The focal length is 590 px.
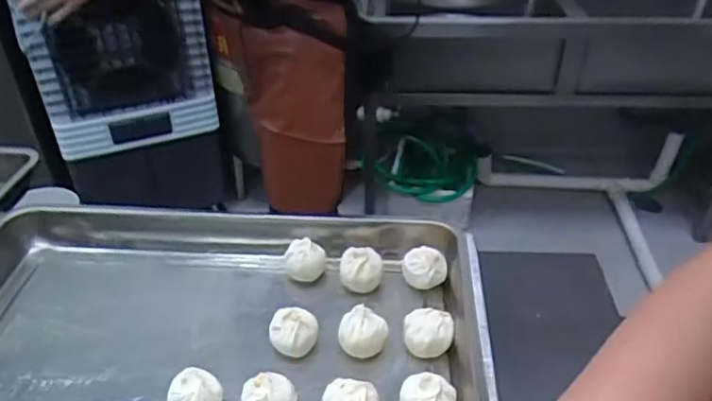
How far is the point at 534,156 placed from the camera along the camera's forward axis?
2.605 m

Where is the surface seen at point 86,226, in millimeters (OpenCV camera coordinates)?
(-350, 34, 771)

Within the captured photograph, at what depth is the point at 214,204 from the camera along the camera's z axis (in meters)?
2.021

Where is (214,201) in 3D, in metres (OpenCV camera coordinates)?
(-0.480, 0.005, 2.024)

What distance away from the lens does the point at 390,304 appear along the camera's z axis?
2.328ft

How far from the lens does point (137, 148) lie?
1748mm

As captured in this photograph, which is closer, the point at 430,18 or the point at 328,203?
the point at 328,203

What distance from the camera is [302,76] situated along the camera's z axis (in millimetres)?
1117

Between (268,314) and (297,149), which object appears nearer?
(268,314)

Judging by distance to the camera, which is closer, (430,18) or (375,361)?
(375,361)

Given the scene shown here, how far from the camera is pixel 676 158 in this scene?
100.57 inches

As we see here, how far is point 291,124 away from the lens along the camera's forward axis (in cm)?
112.7

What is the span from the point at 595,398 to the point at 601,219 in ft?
6.845

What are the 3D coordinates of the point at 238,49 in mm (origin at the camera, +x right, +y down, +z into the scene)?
(-223, -286, 1128)

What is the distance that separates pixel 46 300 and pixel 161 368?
199 millimetres

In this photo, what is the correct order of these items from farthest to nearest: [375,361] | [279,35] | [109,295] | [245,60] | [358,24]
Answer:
1. [358,24]
2. [245,60]
3. [279,35]
4. [109,295]
5. [375,361]

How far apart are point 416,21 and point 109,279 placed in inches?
40.51

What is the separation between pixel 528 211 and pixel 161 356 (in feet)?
6.126

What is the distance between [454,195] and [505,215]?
27.6 cm

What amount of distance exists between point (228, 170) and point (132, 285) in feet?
4.124

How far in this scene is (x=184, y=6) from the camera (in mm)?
1518

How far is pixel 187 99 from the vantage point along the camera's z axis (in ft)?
5.695

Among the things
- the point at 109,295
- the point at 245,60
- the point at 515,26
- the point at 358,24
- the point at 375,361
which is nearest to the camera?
the point at 375,361
